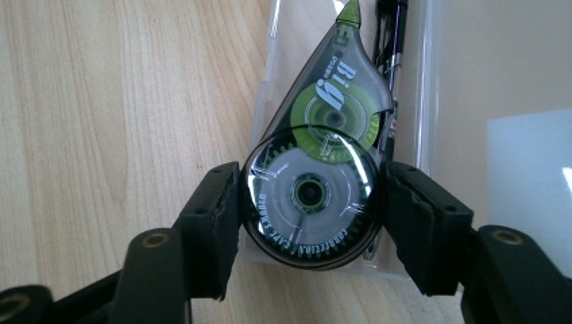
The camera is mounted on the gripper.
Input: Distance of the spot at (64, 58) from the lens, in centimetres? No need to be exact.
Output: about 14 cm
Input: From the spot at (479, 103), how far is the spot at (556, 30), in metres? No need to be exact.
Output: about 0.06 m
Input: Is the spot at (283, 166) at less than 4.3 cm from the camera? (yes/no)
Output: no
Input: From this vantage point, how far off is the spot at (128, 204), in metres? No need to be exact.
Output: about 0.13 m
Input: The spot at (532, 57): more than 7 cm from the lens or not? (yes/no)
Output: yes
